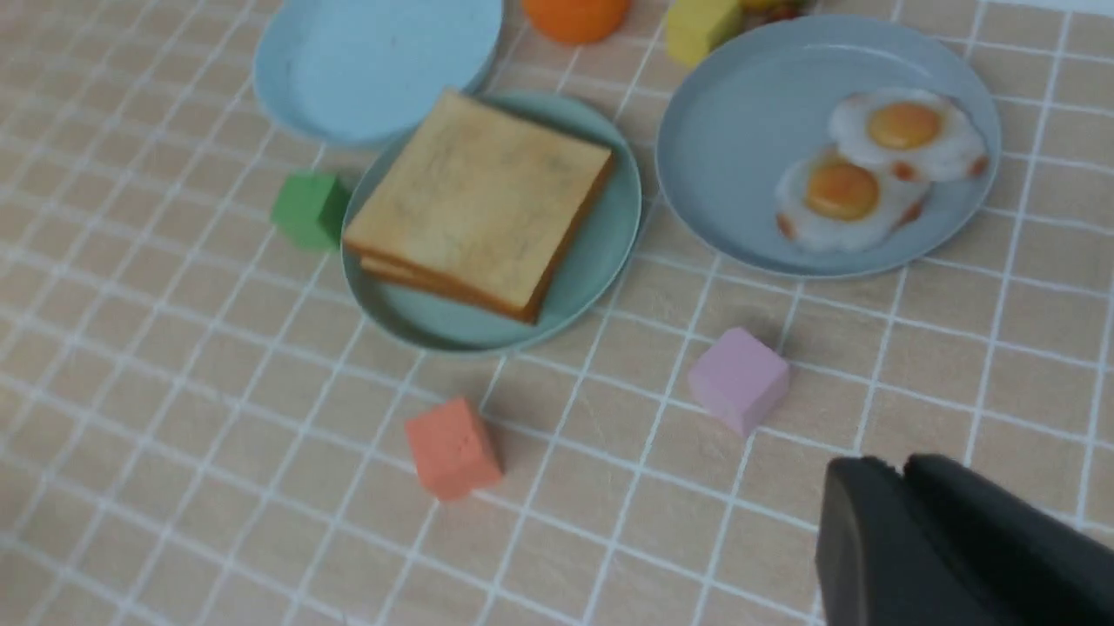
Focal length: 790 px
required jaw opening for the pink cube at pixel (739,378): 4 cm
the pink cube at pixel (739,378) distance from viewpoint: 38 cm
